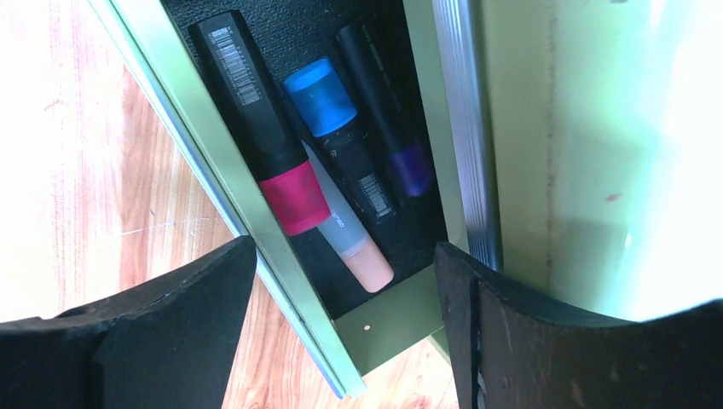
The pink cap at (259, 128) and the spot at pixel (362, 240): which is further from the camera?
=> the spot at pixel (362, 240)
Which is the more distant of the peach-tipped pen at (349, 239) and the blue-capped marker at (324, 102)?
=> the peach-tipped pen
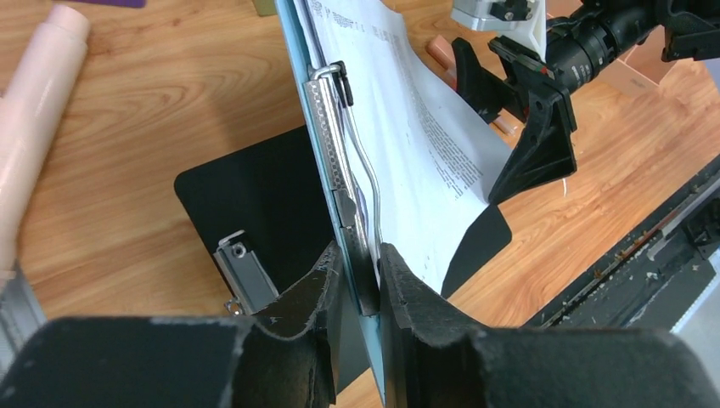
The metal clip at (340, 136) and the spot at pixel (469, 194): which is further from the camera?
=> the spot at pixel (469, 194)
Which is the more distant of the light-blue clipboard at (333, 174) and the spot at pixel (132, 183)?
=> the spot at pixel (132, 183)
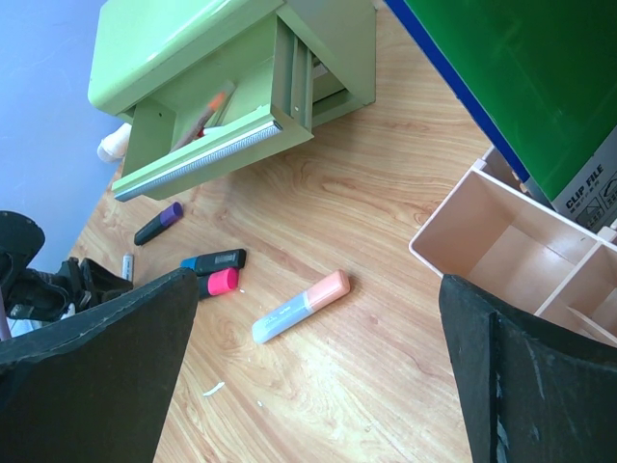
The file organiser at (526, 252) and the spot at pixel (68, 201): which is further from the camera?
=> the spot at pixel (68, 201)
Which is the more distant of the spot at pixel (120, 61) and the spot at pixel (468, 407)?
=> the spot at pixel (120, 61)
